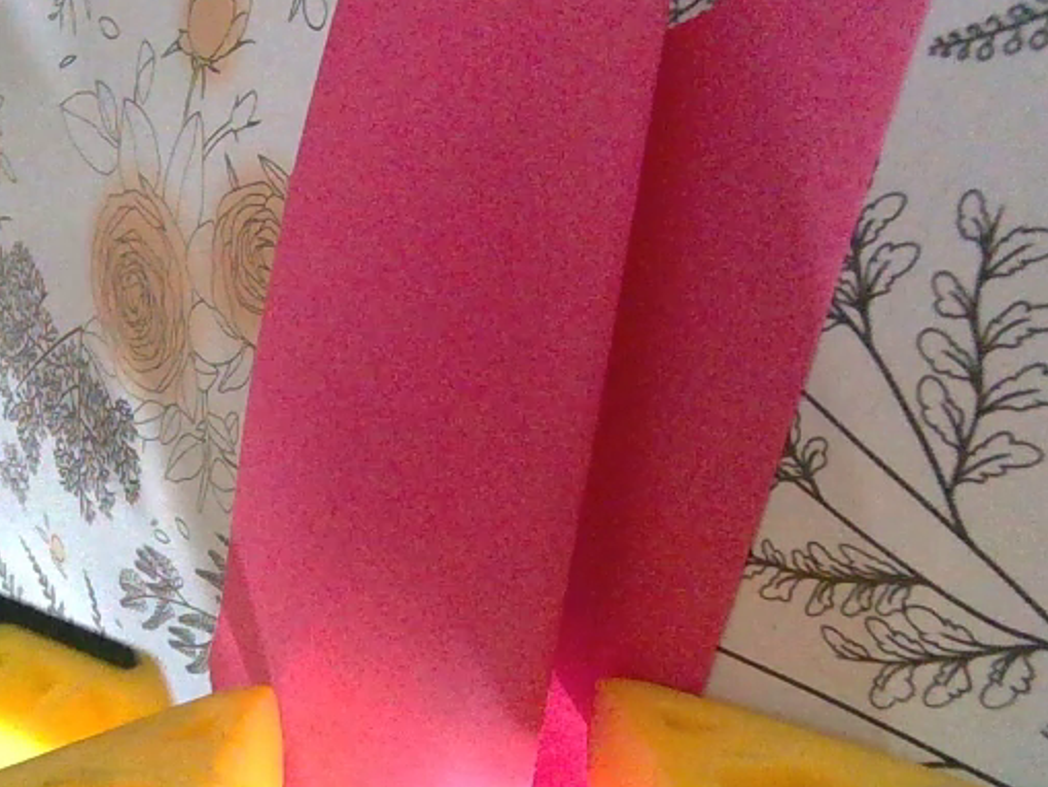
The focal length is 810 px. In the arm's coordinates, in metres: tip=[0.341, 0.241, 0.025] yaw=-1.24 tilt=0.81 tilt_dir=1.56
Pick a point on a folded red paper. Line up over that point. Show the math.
Folded red paper: at (464, 336)
Spot straight below the gripper: (453, 715)
Error right in the picture ~ 0.000 m
Error up in the picture ~ 0.044 m
Picture right, in the arm's axes = (cos(yaw), sin(yaw)) = (cos(-1.24), sin(-1.24)) = (0.325, -0.946)
Picture up, in the arm's axes = (-sin(yaw), cos(yaw)) = (0.946, 0.325)
Move = error right * picture right + error up * picture up = 0.000 * (0.325, -0.946) + 0.044 * (0.946, 0.325) = (0.042, 0.014) m
Target = tip + move = (0.341, 0.241) + (0.042, 0.014) = (0.383, 0.255) m
Distance to move = sqrt(0.042**2 + 0.014**2) = 0.044 m
Lined up to begin with (within 0.02 m)? 0.044 >= 0.02, so no
